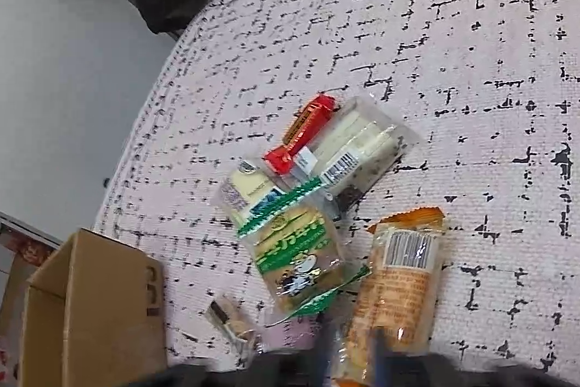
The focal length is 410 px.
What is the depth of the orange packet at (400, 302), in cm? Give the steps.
Actual span ≈ 4.0 cm
Edges: (358, 292), (435, 311)
Apparent span = √((435 - 358)² + (311 - 292)²) = 79 px
Depth = focal length × actual span / apparent span = 410 × 4.0 / 79 = 20.8 cm
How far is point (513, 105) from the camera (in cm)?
22.3
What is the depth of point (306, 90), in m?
0.337
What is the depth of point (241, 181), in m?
0.302
